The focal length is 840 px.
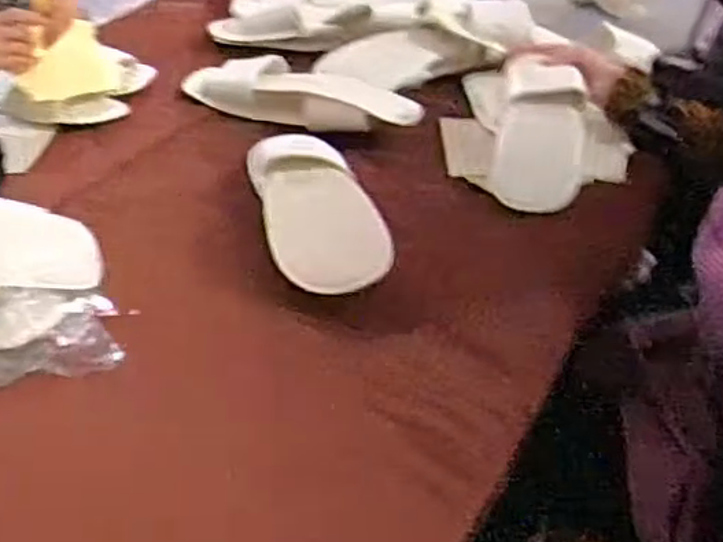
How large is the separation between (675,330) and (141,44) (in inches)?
37.01

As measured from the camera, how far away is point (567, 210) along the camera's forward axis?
101.4 centimetres

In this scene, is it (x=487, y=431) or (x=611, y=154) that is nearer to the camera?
(x=487, y=431)

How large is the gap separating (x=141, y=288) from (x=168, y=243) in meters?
0.073

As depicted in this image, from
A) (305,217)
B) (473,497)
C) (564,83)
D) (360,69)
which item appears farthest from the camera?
(360,69)

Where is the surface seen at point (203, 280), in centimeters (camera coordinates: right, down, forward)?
(-16.3, 0.9, 85.7)

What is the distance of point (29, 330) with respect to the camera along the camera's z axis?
0.769 meters

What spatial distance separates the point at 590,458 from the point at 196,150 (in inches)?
25.43

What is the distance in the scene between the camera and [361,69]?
122.9 cm

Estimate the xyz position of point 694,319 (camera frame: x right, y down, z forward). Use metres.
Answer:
(0.382, 0.054, 0.991)

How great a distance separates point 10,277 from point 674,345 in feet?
2.440

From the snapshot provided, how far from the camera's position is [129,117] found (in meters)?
1.166

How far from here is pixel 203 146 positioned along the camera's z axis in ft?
3.615

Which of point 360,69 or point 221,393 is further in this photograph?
point 360,69

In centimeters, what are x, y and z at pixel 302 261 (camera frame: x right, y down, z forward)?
(-6.0, -1.0, 84.5)

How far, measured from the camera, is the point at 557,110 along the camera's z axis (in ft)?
3.453

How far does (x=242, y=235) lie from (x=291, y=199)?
0.067 m

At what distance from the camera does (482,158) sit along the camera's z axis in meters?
1.053

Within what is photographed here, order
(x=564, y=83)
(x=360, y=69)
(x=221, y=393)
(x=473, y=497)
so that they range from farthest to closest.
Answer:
(x=360, y=69) > (x=564, y=83) > (x=221, y=393) > (x=473, y=497)

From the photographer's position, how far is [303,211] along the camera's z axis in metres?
0.891

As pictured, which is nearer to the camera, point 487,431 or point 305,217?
point 487,431

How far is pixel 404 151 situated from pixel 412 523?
0.683 m

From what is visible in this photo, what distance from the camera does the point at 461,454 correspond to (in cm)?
69.3
